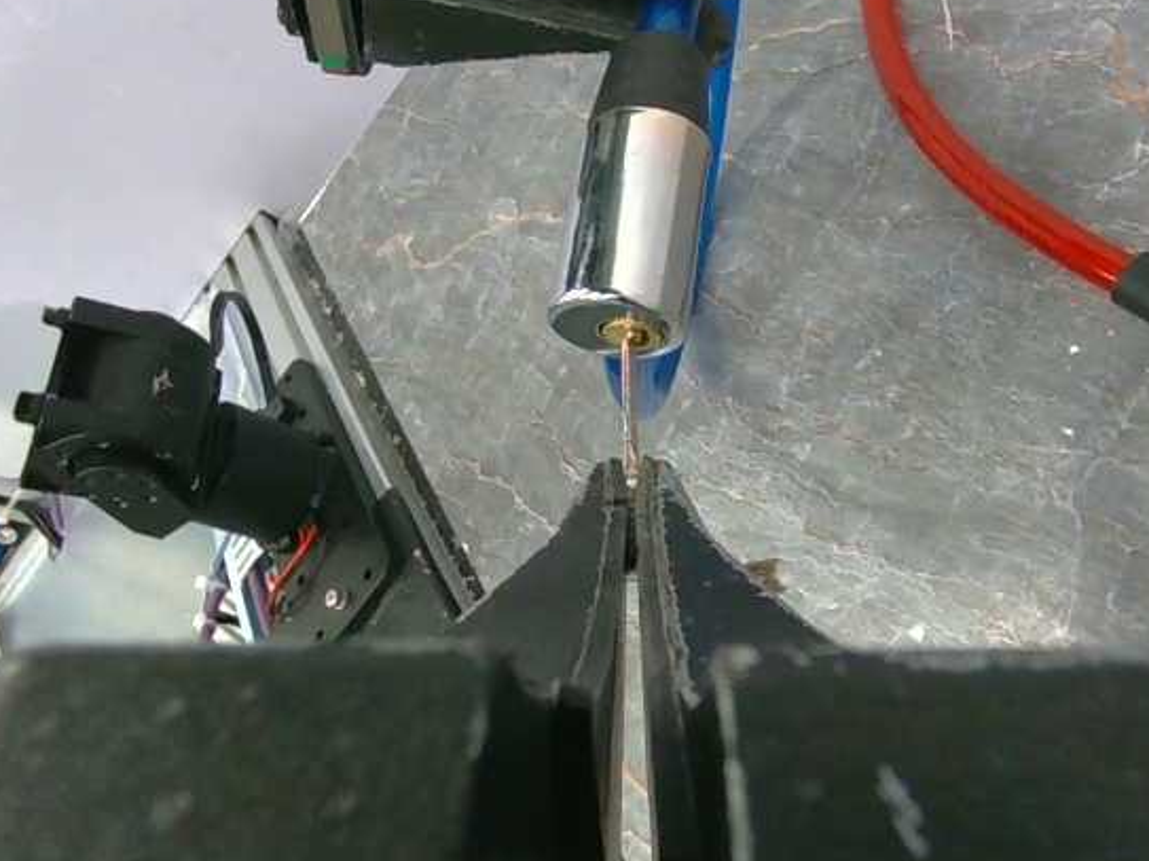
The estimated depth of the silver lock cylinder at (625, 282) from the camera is 6 in.
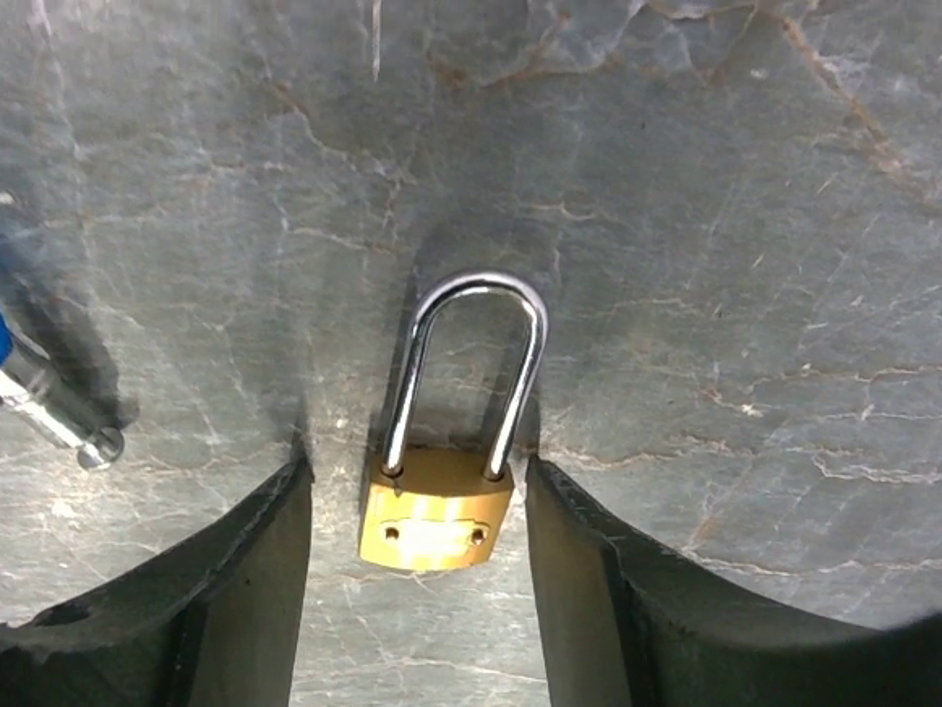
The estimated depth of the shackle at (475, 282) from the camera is 5 in.
